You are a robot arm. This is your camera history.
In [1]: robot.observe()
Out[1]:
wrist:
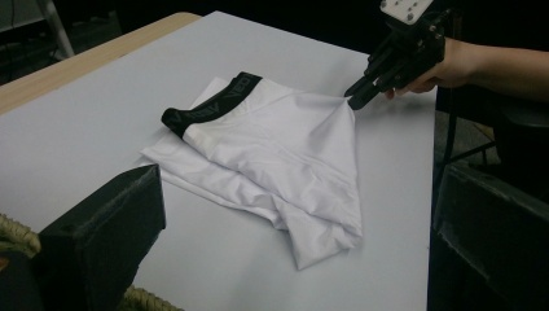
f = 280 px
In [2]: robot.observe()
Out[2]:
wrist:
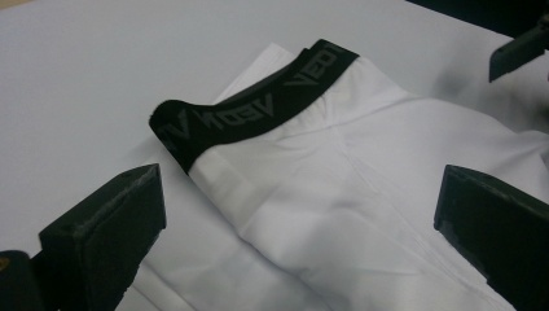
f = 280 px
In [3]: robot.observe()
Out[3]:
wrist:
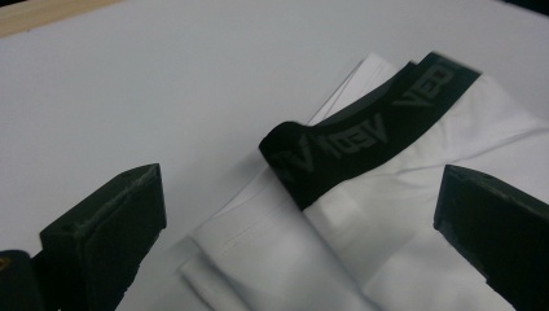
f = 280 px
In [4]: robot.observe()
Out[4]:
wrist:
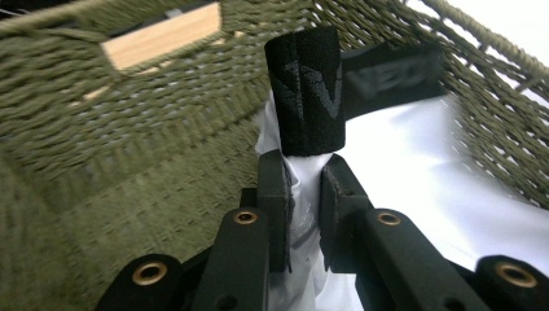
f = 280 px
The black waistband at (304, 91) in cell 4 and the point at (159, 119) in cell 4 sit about 189mm from each other.
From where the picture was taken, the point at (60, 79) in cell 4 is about 166mm away.
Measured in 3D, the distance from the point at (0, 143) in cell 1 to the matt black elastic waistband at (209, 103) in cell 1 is 234mm.
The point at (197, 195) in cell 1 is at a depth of 283mm.
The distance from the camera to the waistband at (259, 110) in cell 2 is 187mm.
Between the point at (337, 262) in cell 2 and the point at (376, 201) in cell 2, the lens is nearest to the point at (337, 262) in cell 2.
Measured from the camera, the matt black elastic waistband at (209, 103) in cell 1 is 382mm away.
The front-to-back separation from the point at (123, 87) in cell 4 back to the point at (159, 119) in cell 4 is 44mm.
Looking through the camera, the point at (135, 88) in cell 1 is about 408mm away.
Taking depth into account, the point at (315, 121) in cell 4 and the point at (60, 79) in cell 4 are 164mm apart.
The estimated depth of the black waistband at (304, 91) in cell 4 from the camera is 84mm.
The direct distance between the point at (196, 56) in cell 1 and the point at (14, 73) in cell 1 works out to 1655mm.
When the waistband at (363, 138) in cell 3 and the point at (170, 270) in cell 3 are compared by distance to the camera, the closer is the point at (170, 270) in cell 3.
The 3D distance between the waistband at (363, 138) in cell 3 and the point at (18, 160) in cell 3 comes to 184mm.
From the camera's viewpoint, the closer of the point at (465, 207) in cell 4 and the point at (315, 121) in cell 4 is the point at (315, 121) in cell 4.
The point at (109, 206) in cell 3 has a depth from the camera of 63mm.
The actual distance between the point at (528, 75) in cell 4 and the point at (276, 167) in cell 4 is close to 146mm.
